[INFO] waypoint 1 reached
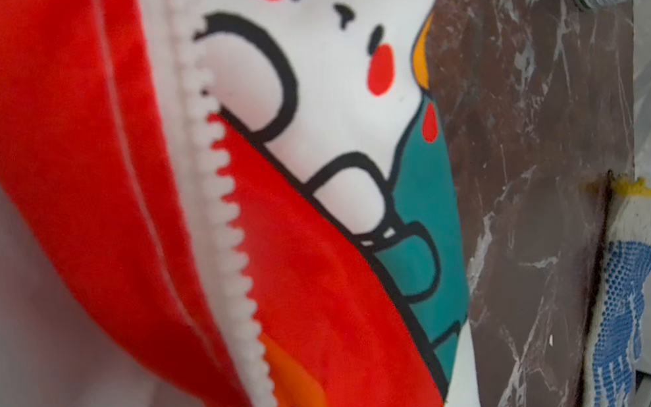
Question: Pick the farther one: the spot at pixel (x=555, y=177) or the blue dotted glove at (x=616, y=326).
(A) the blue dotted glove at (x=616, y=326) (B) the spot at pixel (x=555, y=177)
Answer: (A) the blue dotted glove at (x=616, y=326)

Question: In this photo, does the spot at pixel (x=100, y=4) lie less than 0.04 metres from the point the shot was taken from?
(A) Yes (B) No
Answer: (B) No

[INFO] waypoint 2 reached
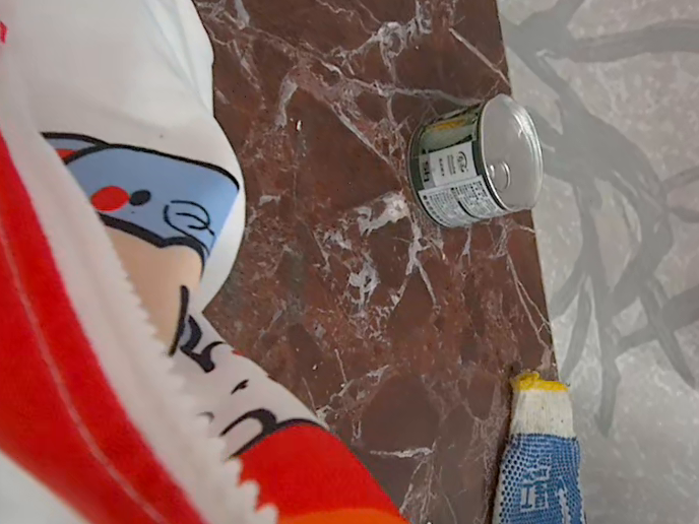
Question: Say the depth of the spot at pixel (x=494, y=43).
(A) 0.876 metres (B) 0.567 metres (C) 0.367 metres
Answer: (B) 0.567 metres

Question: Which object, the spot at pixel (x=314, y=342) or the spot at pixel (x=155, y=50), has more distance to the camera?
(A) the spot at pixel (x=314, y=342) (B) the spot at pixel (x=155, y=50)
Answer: (A) the spot at pixel (x=314, y=342)

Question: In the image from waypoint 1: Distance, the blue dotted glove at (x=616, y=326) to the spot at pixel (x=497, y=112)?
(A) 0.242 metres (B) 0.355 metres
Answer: (A) 0.242 metres

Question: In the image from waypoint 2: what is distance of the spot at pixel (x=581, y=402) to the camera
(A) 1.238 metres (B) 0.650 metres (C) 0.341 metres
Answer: (B) 0.650 metres

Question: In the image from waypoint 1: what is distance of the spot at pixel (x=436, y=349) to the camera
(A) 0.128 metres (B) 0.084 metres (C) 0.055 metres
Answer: (A) 0.128 metres

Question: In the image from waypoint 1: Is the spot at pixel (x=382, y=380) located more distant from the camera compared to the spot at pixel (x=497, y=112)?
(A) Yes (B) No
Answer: (B) No

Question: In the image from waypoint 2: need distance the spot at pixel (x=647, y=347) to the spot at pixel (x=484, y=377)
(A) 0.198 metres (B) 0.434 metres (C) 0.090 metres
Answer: (A) 0.198 metres

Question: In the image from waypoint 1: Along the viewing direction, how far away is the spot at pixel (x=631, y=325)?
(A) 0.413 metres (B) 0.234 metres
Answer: (A) 0.413 metres

